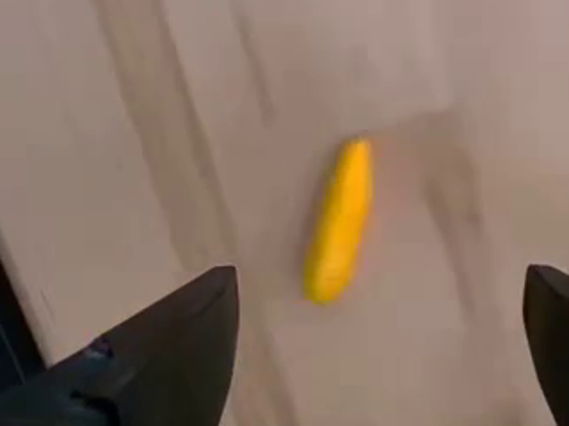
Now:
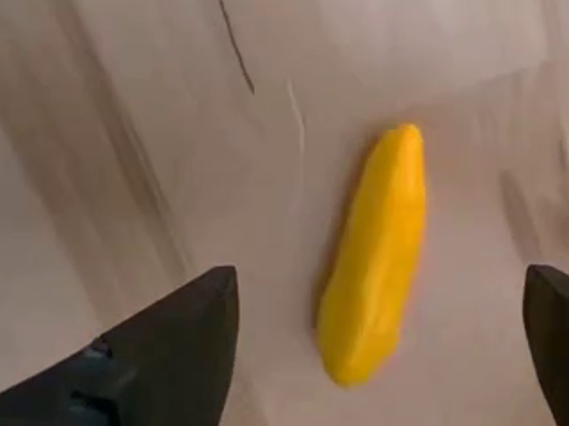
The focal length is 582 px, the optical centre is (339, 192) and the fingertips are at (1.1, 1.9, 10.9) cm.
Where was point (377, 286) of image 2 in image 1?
[336, 237]
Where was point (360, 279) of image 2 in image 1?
[326, 233]
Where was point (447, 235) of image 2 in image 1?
[389, 215]
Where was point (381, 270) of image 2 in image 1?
[339, 228]
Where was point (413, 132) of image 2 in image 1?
[361, 144]
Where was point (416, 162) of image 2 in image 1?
[363, 163]
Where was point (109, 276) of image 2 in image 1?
[182, 226]
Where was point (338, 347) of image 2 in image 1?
[312, 276]
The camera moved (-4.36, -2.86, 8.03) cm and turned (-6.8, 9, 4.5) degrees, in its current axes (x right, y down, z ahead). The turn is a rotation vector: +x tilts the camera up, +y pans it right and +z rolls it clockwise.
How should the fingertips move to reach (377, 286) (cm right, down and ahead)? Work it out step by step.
Match in image 1: (336, 237)
Lens distortion: small
With the camera's turn undone = (336, 237) rotated by (6.8, -9, -4.5) degrees = (245, 172)
Shift in x = 245 - 377 = -132 px
Pixels from centre = 245 - 339 = -94 px
Depth = (focal length · move right - pixels from centre · move ahead) / shift = (582 · (-4.36) - (-94) · 8.03) / (-132) = (-2537.52 - (-754.82)) / (-132) = -1782.7 / (-132) = 13.5 cm
Right of the camera = (x - centre x) · depth / focal length = (377 - 339) · 13.5 / 582 = 0.9 cm
Down from the camera = (y - centre y) · depth / focal length = (286 - 192) · 13.5 / 582 = 2.2 cm
Offset = (right, down, depth) - fingertips = (0.9, 2.2, 13.5) - (1.1, 1.9, 10.9) = (-0.2, 0.3, 2.6) cm
Would closing now pinch that exact spot? no
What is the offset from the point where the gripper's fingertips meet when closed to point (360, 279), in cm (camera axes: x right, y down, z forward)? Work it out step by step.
Match in image 1: (326, 233)
Lens distortion: small
With the camera's turn undone = (326, 233) rotated by (6.8, -9, -4.5) degrees = (234, 168)
Shift in x = 234 - 360 = -126 px
Pixels from centre = 234 - 339 = -105 px
Depth = (focal length · move right - pixels from centre · move ahead) / shift = (582 · (-4.36) - (-105) · 8.03) / (-126) = (-2537.52 - (-843.15)) / (-126) = -1694.37 / (-126) = 13.4 cm
Right of the camera = (x - centre x) · depth / focal length = (360 - 339) · 13.4 / 582 = 0.5 cm
Down from the camera = (y - centre y) · depth / focal length = (279 - 192) · 13.4 / 582 = 2.0 cm
Offset = (right, down, depth) - fingertips = (0.5, 2.0, 13.4) - (1.1, 1.9, 10.9) = (-0.6, 0.1, 2.5) cm
Would closing now pinch that exact spot? no
